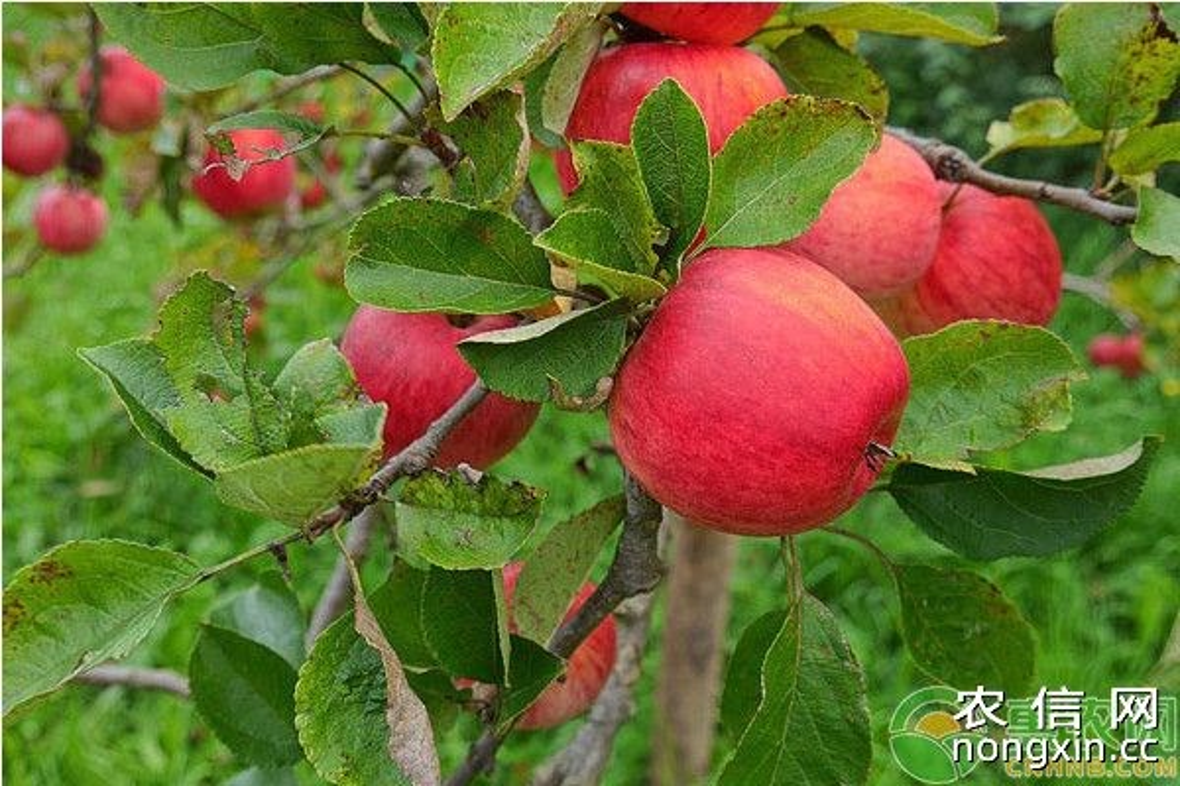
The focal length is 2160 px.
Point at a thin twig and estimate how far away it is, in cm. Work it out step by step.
Pixel: (1011, 185)
Edges: (889, 132), (1133, 221)
Size in pixels = sqrt((1133 - 889)^2 + (221 - 132)^2) = 260 px
Actual size ≈ 8.2 cm
Distance from the camera = focal length * actual size / size in pixels = 2160 * 8.2 / 260 = 68.1 cm
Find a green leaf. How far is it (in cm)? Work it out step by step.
Pixel: (1021, 504)
Edges: (905, 513), (1141, 488)
Size in pixels = sqrt((1141 - 905)^2 + (513 - 488)^2) = 237 px
Actual size ≈ 7.1 cm
Distance from the camera = focal length * actual size / size in pixels = 2160 * 7.1 / 237 = 64.7 cm
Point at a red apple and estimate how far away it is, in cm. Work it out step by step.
Pixel: (760, 395)
Edges: (646, 486), (866, 305)
Size in pixels = sqrt((866 - 646)^2 + (486 - 305)^2) = 285 px
Actual size ≈ 7.3 cm
Distance from the camera = focal length * actual size / size in pixels = 2160 * 7.3 / 285 = 55.3 cm
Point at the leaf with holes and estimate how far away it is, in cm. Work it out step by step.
Pixel: (445, 260)
Edges: (349, 248), (547, 272)
Size in pixels = sqrt((547 - 349)^2 + (272 - 248)^2) = 199 px
Actual size ≈ 5.2 cm
Distance from the camera = focal length * actual size / size in pixels = 2160 * 5.2 / 199 = 56.4 cm
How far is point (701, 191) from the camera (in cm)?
55.7
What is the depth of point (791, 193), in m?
0.562
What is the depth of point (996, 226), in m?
0.708
